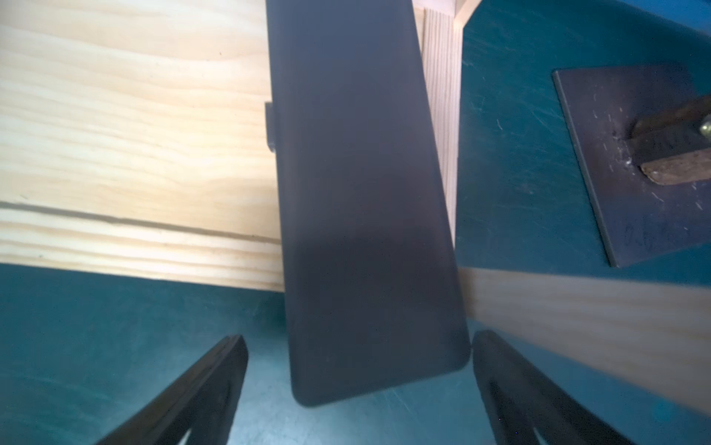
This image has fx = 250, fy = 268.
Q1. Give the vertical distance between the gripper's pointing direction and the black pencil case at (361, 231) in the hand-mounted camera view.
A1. up 34 mm

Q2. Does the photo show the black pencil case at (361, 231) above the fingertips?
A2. yes

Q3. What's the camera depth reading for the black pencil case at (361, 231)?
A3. 105 mm

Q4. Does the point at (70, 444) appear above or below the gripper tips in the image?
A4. below

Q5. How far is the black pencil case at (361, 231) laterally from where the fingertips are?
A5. right 2 mm

